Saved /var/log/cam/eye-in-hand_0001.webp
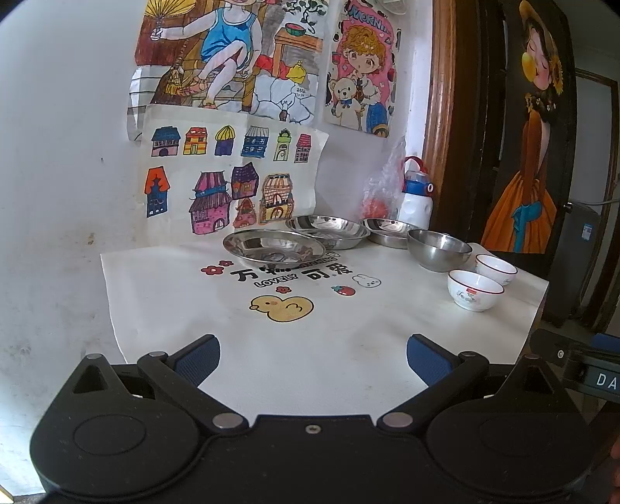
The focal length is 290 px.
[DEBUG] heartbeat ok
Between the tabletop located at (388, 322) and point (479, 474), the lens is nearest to point (479, 474).
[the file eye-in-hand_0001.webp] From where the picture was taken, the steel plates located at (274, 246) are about 48.7 centimetres away.
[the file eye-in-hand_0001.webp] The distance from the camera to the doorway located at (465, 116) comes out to 72.2 centimetres.
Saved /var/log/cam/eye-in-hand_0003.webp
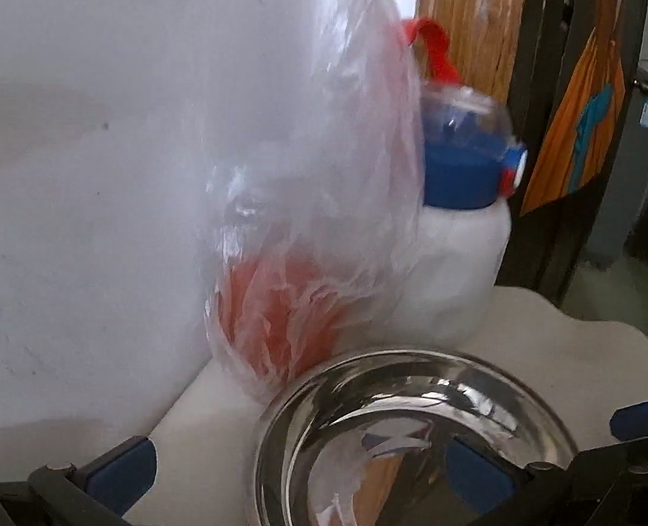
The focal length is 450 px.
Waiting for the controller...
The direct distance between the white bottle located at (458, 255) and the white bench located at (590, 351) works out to 15.9 centimetres.
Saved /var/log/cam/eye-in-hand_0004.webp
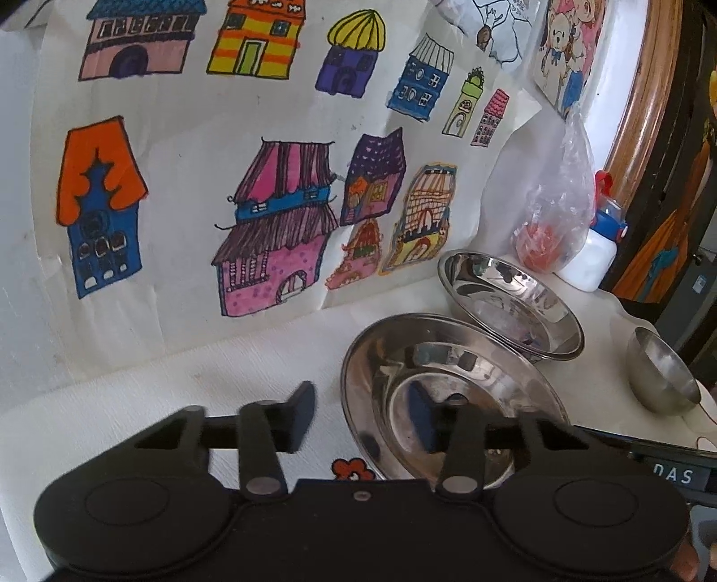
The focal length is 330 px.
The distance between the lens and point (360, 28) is 13.0 centimetres.
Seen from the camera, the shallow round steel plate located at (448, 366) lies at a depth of 22.2 centimetres.
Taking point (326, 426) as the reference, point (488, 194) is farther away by 17.6 centimetres.
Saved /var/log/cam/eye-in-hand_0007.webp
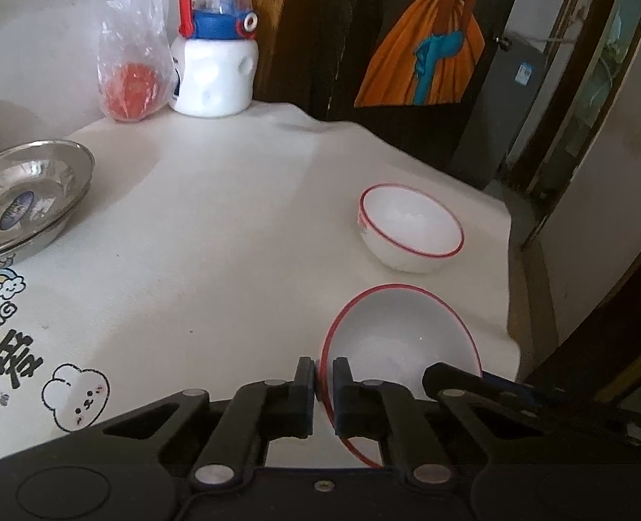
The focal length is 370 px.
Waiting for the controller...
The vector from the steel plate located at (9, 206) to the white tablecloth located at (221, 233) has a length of 19.9 centimetres.
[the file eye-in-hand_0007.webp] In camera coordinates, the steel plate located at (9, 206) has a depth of 23.5 centimetres.
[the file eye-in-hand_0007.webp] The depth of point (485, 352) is 24.0 centimetres.
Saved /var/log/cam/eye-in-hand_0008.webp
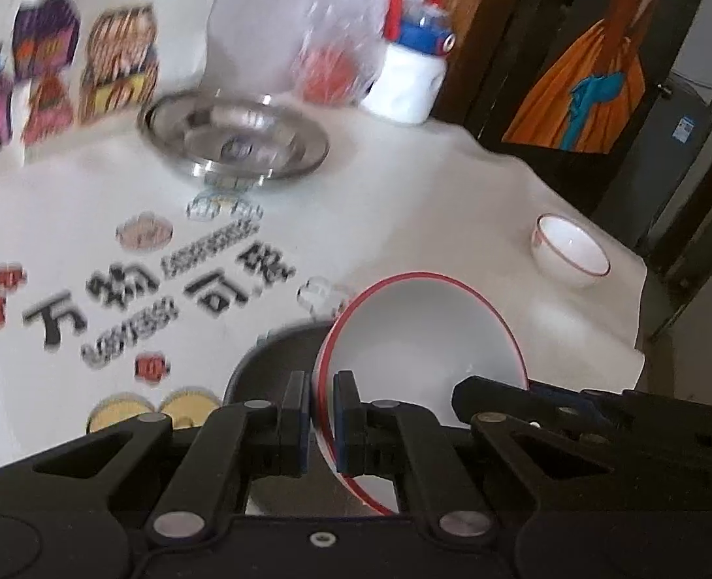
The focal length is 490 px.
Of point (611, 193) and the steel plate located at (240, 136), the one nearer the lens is the steel plate located at (240, 136).
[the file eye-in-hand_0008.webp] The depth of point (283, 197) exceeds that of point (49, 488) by 34.3 centimetres.
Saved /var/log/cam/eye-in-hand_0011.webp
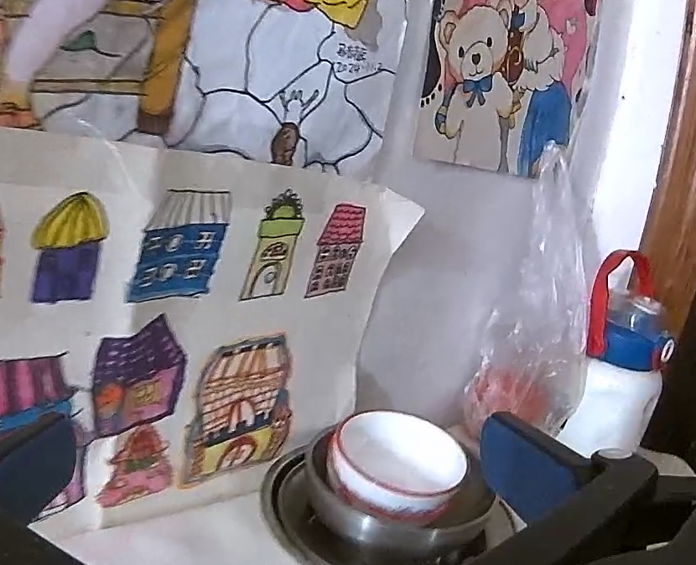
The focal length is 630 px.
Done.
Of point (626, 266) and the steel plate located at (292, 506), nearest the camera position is the steel plate located at (292, 506).
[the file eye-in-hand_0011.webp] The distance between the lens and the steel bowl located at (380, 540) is 34.5 centimetres.
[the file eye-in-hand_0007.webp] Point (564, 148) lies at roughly 182.8 centimetres from the camera.
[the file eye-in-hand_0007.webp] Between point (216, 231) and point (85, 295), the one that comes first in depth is point (85, 295).
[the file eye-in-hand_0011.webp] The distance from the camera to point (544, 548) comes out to 7.1 centimetres.
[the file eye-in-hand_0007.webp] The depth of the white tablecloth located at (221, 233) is 28.0 centimetres.
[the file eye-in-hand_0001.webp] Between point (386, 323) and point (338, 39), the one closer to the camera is point (386, 323).
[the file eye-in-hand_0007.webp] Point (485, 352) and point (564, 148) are 221.8 centimetres apart.
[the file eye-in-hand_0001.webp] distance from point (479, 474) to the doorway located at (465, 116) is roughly 96.0 centimetres
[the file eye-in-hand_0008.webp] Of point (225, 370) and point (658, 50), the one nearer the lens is point (225, 370).
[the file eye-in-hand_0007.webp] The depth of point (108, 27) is 27.7 centimetres.
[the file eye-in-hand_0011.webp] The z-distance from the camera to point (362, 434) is 40.2 centimetres.
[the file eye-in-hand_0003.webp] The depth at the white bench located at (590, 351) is 29.9 centimetres.
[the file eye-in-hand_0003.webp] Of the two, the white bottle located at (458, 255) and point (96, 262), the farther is the white bottle located at (458, 255).
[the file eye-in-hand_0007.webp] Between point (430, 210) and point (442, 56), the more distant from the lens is point (442, 56).
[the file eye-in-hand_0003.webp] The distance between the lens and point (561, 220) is 91.6 centimetres.
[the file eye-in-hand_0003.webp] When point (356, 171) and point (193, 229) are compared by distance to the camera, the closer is point (356, 171).
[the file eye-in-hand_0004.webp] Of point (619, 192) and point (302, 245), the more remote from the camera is point (619, 192).
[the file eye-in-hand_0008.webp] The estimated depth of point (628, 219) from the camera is 187.8 centimetres.
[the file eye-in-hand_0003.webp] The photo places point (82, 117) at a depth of 14.3 centimetres.
